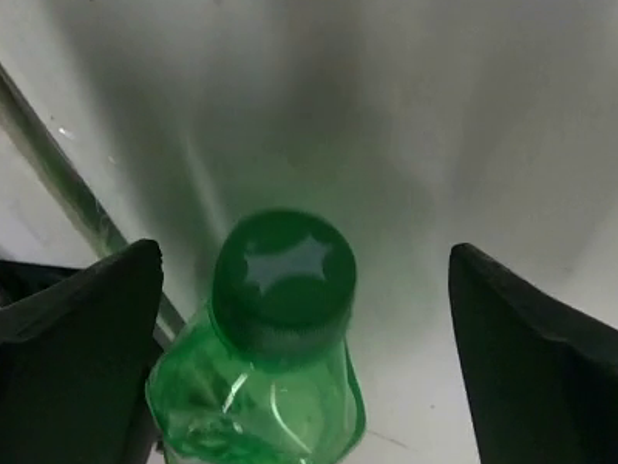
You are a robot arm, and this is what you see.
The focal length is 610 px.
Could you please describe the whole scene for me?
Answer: A green, see-through bottle with a green cap sits between the two dark fingers of a gripper. Behind it is a pale, greyish surface with soft shadows, and a narrow strip or edge runs diagonally along the left side. The picture is a little blurry.
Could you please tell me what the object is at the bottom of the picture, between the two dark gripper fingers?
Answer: It is a green bottle with its cap on.
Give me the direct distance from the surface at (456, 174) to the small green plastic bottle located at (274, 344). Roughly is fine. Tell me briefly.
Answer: The distance is about 2 in.
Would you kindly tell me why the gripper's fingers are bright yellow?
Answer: The gripper's fingers are actually dark, close to black, rather than bright yellow.
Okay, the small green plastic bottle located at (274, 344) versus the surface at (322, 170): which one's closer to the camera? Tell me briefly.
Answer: Closer: the small green plastic bottle located at (274, 344)
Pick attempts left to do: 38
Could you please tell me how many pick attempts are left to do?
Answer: 38 pick attempts.
